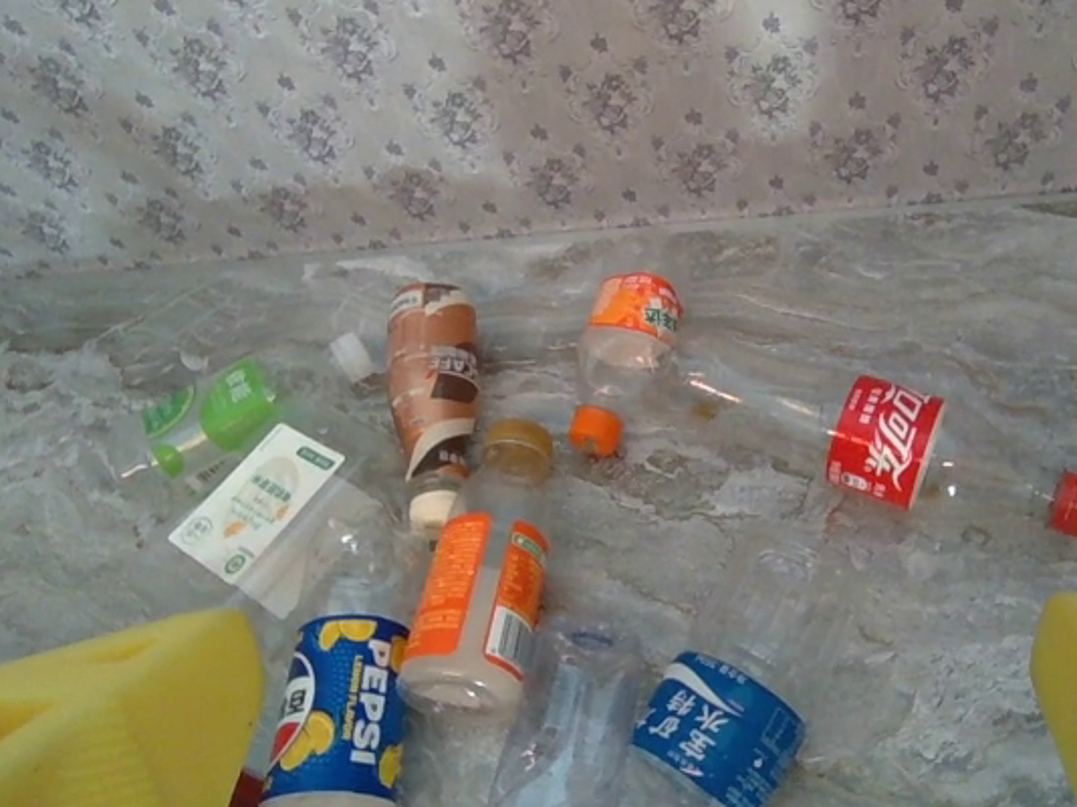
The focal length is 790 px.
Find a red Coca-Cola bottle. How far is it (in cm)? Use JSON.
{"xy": [884, 438], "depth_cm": 39.7}
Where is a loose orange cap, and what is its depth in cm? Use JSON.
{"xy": [595, 434], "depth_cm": 46.2}
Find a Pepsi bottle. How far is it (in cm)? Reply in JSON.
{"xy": [333, 715], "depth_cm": 34.5}
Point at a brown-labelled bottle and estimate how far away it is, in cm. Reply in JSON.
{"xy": [432, 388], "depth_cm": 47.6}
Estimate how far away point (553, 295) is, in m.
0.59
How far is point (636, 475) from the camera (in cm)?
47.3
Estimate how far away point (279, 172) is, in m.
0.63
